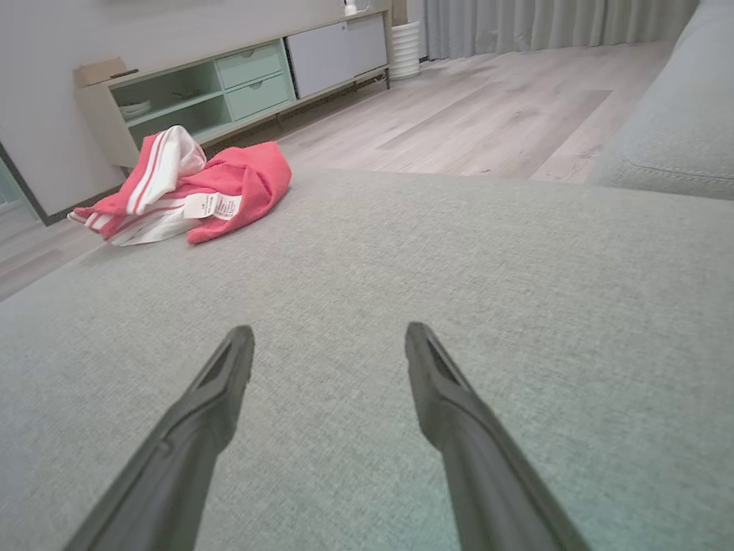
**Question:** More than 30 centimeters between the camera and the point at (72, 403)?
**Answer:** nope

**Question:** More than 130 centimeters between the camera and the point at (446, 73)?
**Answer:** yep

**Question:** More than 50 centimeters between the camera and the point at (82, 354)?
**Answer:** nope

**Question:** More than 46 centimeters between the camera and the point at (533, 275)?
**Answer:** nope

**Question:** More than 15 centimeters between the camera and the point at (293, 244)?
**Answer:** yep

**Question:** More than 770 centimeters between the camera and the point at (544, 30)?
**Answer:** nope

